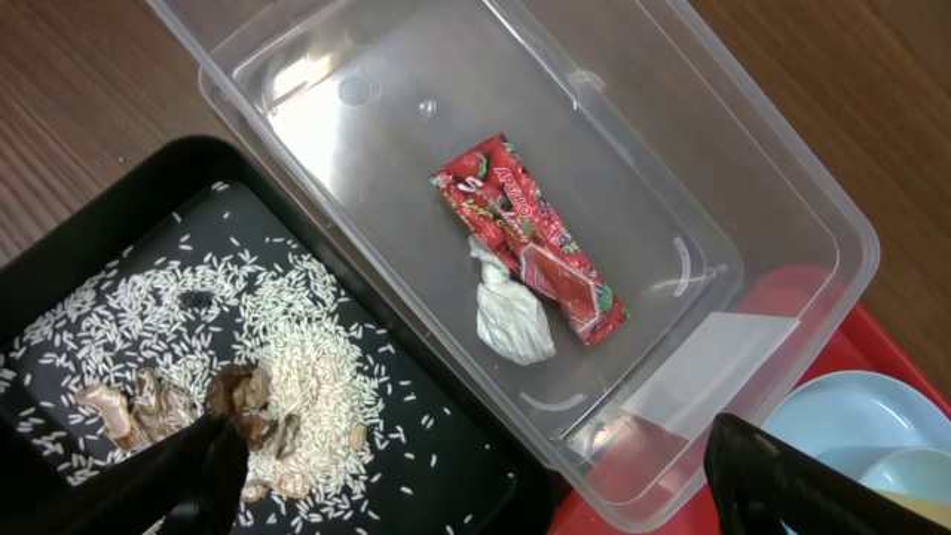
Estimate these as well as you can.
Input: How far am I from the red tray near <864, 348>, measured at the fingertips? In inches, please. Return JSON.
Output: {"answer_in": 14.0}
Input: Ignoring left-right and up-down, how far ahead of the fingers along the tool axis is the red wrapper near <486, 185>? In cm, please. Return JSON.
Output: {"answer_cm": 20.2}
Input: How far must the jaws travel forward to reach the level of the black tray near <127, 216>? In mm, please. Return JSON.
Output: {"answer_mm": 161}
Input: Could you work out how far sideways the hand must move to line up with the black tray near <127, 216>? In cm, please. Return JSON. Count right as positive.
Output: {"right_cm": -18.0}
